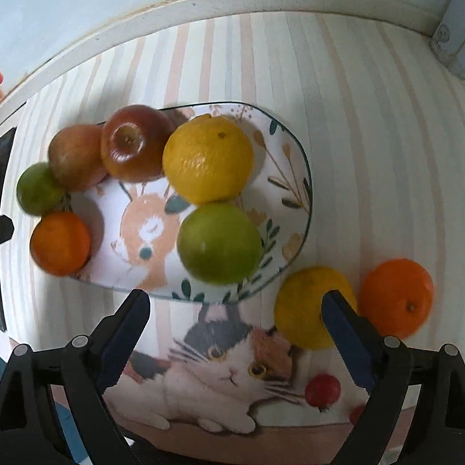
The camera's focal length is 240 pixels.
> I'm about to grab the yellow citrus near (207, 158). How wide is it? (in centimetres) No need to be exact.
6
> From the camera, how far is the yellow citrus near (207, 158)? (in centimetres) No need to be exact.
13
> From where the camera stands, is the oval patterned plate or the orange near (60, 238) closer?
orange
